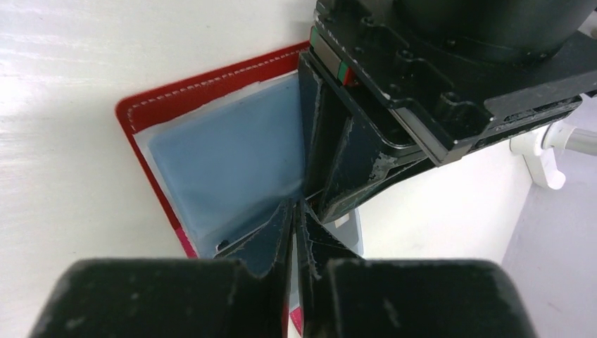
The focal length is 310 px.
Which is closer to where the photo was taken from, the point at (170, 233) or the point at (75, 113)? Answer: point at (75, 113)
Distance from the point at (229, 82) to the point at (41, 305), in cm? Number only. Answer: 11.3
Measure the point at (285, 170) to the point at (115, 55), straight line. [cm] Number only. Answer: 8.5
